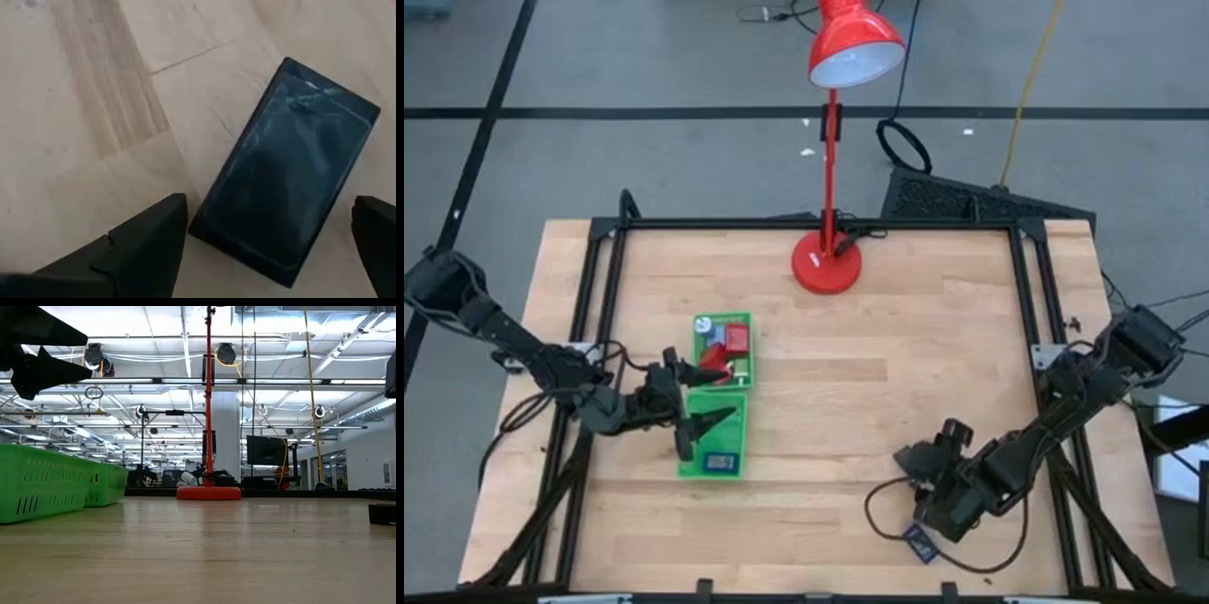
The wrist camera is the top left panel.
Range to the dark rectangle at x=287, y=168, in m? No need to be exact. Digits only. 0.09
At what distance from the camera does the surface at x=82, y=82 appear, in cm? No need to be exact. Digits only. 12
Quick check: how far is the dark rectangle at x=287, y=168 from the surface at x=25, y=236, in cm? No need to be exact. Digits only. 9
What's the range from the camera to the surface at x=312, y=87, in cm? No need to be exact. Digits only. 9
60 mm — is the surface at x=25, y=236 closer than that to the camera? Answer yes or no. no
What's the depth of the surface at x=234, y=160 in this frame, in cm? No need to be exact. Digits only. 10
